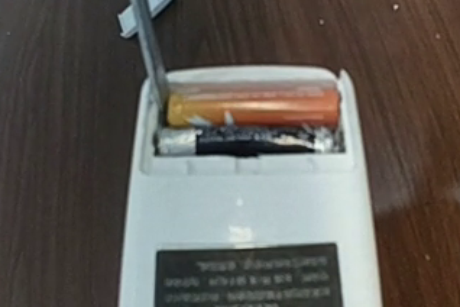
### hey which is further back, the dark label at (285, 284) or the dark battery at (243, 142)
the dark battery

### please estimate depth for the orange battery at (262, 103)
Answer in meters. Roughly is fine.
roughly 0.12 m

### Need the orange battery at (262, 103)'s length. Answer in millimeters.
roughly 42 mm

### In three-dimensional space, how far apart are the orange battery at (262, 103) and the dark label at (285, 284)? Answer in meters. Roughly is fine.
roughly 0.05 m

